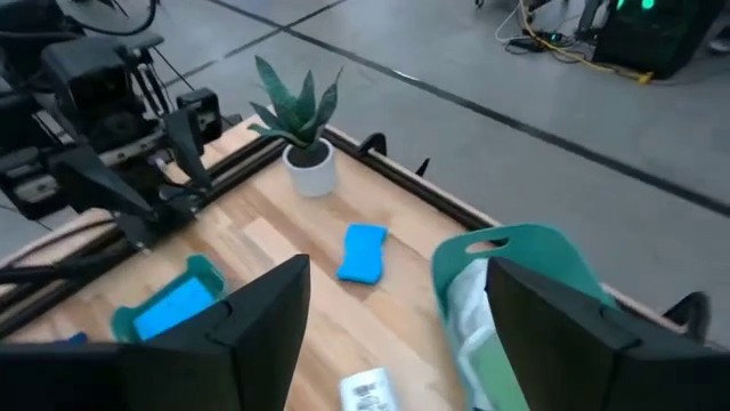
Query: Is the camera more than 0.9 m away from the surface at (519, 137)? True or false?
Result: true
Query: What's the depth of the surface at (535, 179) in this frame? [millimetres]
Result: 1909 mm
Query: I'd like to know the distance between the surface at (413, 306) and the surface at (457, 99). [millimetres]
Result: 2125 mm
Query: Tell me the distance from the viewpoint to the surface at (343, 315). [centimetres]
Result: 56.2 cm
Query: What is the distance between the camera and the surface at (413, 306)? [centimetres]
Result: 56.2 cm
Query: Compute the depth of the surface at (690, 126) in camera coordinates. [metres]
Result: 2.070 m
